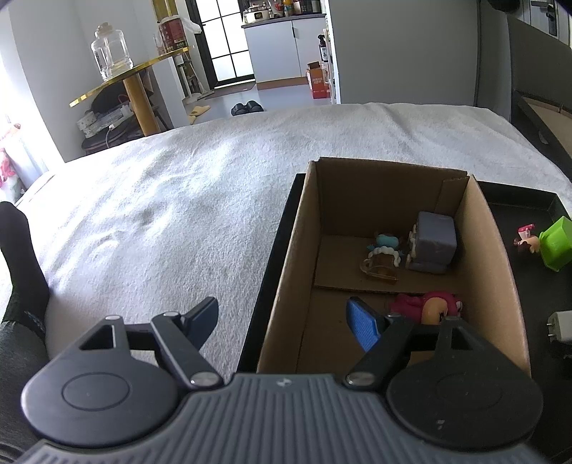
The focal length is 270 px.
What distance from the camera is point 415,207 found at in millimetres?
216

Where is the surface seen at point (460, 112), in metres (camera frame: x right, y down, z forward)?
(0.413, -0.292, 0.464)

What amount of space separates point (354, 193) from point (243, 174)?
9.37 inches

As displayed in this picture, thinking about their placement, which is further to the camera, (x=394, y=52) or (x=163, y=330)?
(x=394, y=52)

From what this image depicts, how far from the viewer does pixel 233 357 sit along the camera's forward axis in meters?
0.201

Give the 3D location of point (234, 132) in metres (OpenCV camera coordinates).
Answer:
(-0.107, -0.237, 0.559)

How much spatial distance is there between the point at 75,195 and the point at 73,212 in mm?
105

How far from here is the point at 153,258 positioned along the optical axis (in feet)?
0.986

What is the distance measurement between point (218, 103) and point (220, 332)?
249.9cm

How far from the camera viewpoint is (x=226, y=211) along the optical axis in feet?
1.131

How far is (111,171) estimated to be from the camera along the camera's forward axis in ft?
1.871

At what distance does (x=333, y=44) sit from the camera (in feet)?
3.558

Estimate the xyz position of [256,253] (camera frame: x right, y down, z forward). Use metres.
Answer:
(-0.027, 0.016, 0.278)

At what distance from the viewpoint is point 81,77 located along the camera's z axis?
1020 millimetres

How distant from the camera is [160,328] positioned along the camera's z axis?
3.27 inches

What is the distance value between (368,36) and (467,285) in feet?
4.559

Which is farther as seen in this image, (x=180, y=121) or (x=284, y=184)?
(x=180, y=121)

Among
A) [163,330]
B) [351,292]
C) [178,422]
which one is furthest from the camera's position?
[351,292]

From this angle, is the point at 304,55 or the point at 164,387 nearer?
the point at 164,387

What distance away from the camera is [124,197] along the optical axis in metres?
0.451

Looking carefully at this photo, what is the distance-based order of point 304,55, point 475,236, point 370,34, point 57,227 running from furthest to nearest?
point 304,55
point 370,34
point 57,227
point 475,236

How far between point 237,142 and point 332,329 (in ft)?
1.428

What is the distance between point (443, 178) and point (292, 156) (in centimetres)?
28.2
